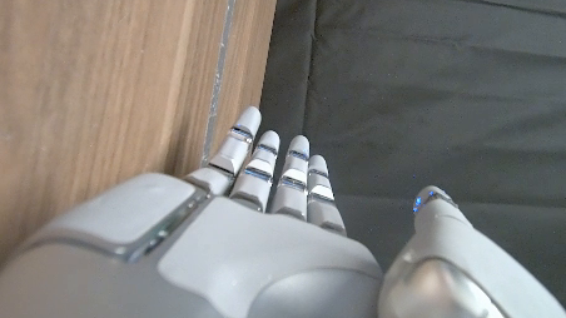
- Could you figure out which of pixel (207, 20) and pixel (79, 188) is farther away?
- pixel (207, 20)
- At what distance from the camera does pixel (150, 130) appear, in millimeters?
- 163 millimetres
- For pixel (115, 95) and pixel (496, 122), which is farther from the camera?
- pixel (496, 122)
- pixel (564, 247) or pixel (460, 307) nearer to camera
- pixel (460, 307)
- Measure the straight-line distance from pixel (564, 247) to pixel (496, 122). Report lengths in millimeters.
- 290 millimetres
